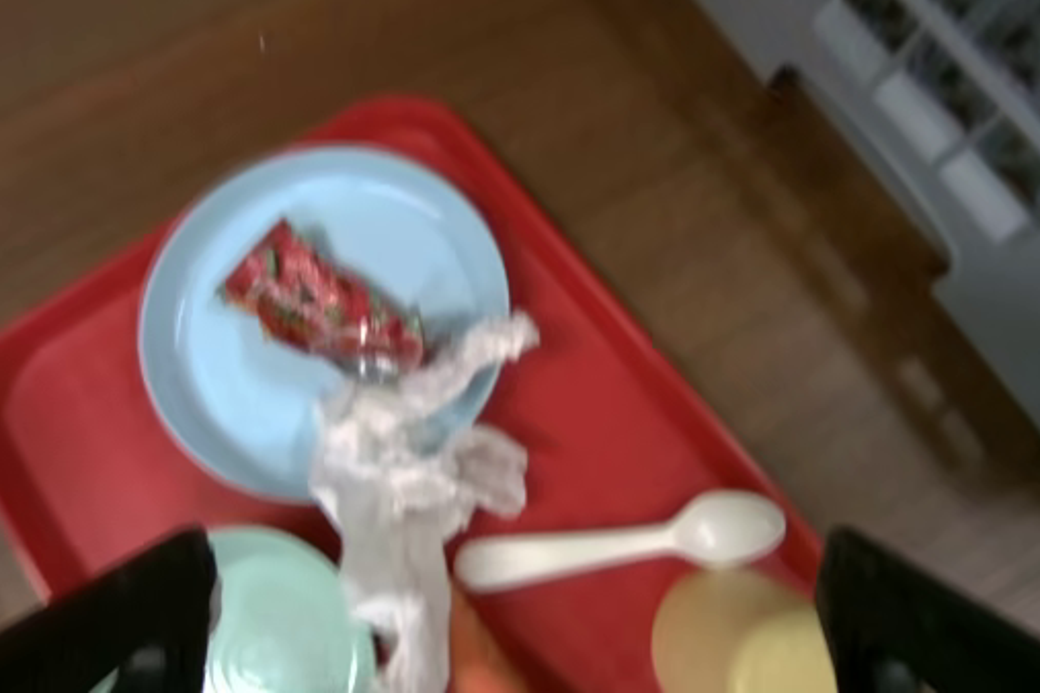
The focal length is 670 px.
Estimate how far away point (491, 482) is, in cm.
30.9
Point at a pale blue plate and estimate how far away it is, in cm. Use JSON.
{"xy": [236, 386], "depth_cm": 33.7}
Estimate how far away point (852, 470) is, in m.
0.341
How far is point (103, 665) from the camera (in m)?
0.070
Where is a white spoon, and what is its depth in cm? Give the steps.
Pixel: (729, 527)
Edge pixels: (458, 555), (785, 522)
Apparent size = √((785 - 458)² + (555 - 522)²) = 329 px
True size ≈ 15.6 cm
Distance from the camera = focal length × true size / apparent size = 670 × 15.6 / 329 = 31.8 cm
